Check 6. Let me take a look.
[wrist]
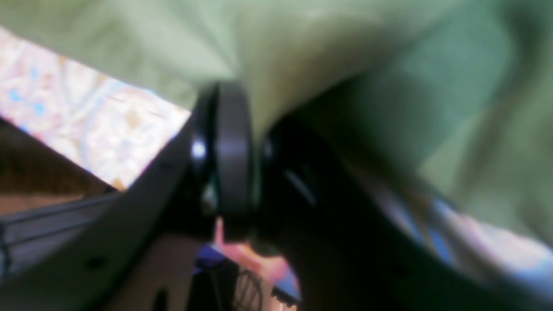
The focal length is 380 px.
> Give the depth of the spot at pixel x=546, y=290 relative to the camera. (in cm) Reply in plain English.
About 13.2 cm from the camera.
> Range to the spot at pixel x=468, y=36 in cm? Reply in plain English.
11.8 cm, roughly.
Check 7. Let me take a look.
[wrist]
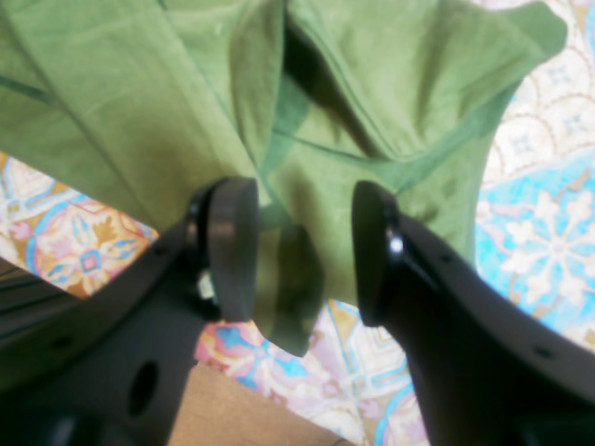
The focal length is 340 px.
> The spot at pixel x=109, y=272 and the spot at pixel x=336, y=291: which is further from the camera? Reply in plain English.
I think the spot at pixel x=109, y=272.
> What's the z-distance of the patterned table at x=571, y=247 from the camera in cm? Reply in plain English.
The camera is 18.8 cm from the patterned table at x=571, y=247.
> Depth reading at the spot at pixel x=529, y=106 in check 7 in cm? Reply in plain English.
Somewhere near 18.8 cm.
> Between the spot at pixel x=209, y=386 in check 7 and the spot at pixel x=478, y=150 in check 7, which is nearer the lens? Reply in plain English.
Should be the spot at pixel x=478, y=150 in check 7.
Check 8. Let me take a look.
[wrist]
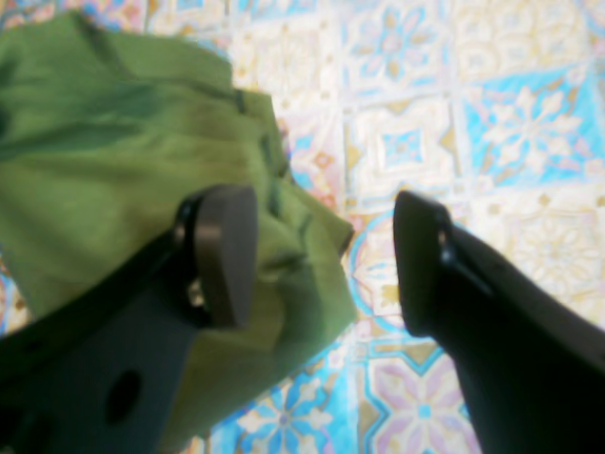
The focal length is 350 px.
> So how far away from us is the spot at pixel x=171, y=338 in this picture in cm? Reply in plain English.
It's roughly 8.2 cm from the lens.
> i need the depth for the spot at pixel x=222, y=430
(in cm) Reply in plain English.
The spot at pixel x=222, y=430 sits about 23.2 cm away.
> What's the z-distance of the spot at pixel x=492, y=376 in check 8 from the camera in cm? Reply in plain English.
It's 6.7 cm away.
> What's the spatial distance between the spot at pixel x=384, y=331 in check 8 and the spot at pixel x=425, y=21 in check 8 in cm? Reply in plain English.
It's about 23.8 cm.
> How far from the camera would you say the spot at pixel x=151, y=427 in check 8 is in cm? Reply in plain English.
Around 7.5 cm.
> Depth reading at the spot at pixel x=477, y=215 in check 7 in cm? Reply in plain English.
19.3 cm or so.
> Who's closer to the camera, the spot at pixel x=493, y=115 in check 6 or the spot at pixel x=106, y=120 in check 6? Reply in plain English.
The spot at pixel x=493, y=115 in check 6, by the look of it.
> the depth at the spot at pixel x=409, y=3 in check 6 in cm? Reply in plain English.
Around 11.7 cm.
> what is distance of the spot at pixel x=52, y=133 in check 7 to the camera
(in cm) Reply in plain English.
Close to 21.5 cm.
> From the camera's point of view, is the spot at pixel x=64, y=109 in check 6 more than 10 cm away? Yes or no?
Yes
